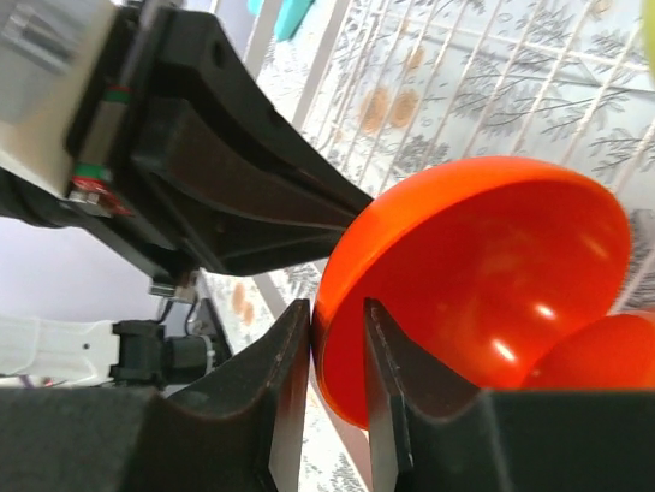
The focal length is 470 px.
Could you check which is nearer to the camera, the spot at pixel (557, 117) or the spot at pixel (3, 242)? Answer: The spot at pixel (557, 117).
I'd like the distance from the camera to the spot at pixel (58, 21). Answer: 8.8 cm.
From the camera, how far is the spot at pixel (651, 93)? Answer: 20.9 cm.
